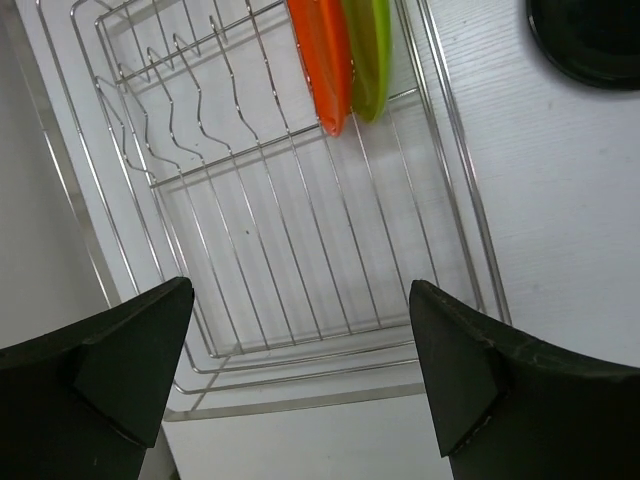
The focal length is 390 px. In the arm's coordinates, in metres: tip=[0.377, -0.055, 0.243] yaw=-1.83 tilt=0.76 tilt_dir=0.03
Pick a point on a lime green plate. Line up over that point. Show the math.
Lime green plate: pixel (367, 15)
Where the gripper would land: (374, 222)
Error right in the image ≈ 0.011 m
Error up in the image ≈ 0.129 m
Image right, in the arm's axes = (cos(yaw), sin(yaw)) = (cos(-1.83), sin(-1.83)) = (-0.256, -0.967)
Image up, in the arm's axes = (-sin(yaw), cos(yaw)) = (0.967, -0.256)
Move = error right × image right + error up × image up = 0.011 × (-0.256, -0.967) + 0.129 × (0.967, -0.256) = (0.122, -0.044) m
Goal = tip + move = (0.377, -0.055) + (0.122, -0.044) = (0.499, -0.099) m
Distance to move = √(0.122² + (-0.044)²) = 0.130 m
Lined up before the move (within 0.02 m)? 0.130 ≥ 0.02, so no
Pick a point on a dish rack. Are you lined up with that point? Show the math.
Dish rack: pixel (301, 230)
Where the gripper would land: (374, 222)
Error right in the image ≈ -0.072 m
Error up in the image ≈ -0.009 m
Image right, in the arm's axes = (cos(yaw), sin(yaw)) = (cos(-1.83), sin(-1.83)) = (-0.256, -0.967)
Image up, in the arm's axes = (-sin(yaw), cos(yaw)) = (0.967, -0.256)
Move = error right × image right + error up × image up = -0.072 × (-0.256, -0.967) + (-0.009) × (0.967, -0.256) = (0.010, 0.072) m
Goal = tip + move = (0.377, -0.055) + (0.010, 0.072) = (0.387, 0.017) m
Distance to move = √(0.010² + 0.072²) = 0.073 m
Lined up (within 0.02 m)? 0.073 ≥ 0.02, so no
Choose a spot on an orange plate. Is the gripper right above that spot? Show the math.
Orange plate: pixel (318, 19)
Where the gripper would land: (374, 222)
Error right in the image ≈ -0.017 m
Error up in the image ≈ 0.130 m
Image right, in the arm's axes = (cos(yaw), sin(yaw)) = (cos(-1.83), sin(-1.83)) = (-0.256, -0.967)
Image up, in the arm's axes = (-sin(yaw), cos(yaw)) = (0.967, -0.256)
Move = error right × image right + error up × image up = -0.017 × (-0.256, -0.967) + 0.130 × (0.967, -0.256) = (0.130, -0.017) m
Goal = tip + move = (0.377, -0.055) + (0.130, -0.017) = (0.507, -0.072) m
Distance to move = √(0.130² + (-0.017)²) = 0.131 m
Lined up (within 0.02 m)? 0.131 ≥ 0.02, so no
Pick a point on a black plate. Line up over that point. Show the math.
Black plate: pixel (590, 37)
Where the gripper would land: (374, 222)
Error right in the image ≈ 0.158 m
Error up in the image ≈ 0.144 m
Image right, in the arm's axes = (cos(yaw), sin(yaw)) = (cos(-1.83), sin(-1.83)) = (-0.256, -0.967)
Image up, in the arm's axes = (-sin(yaw), cos(yaw)) = (0.967, -0.256)
Move = error right × image right + error up × image up = 0.158 × (-0.256, -0.967) + 0.144 × (0.967, -0.256) = (0.099, -0.190) m
Goal = tip + move = (0.377, -0.055) + (0.099, -0.190) = (0.476, -0.245) m
Distance to move = √(0.099² + (-0.190)²) = 0.214 m
Lined up before the move (within 0.02 m)? 0.214 ≥ 0.02, so no
